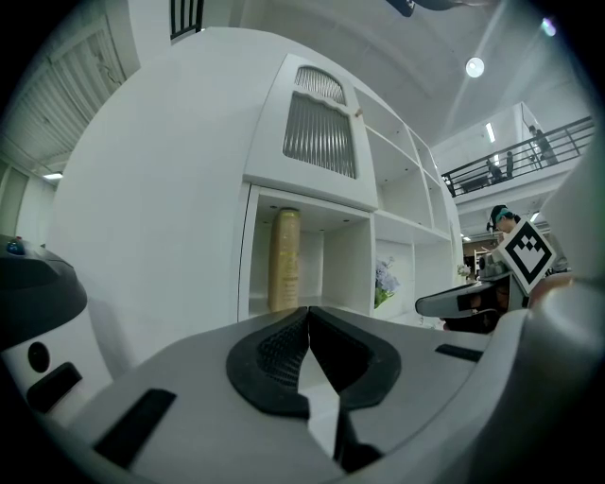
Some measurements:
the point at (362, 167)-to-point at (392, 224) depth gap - 9.3 cm
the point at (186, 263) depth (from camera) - 19.6 cm
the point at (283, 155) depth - 23.9 cm
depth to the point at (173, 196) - 19.4 cm
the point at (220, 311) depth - 20.0 cm
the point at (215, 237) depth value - 20.9 cm
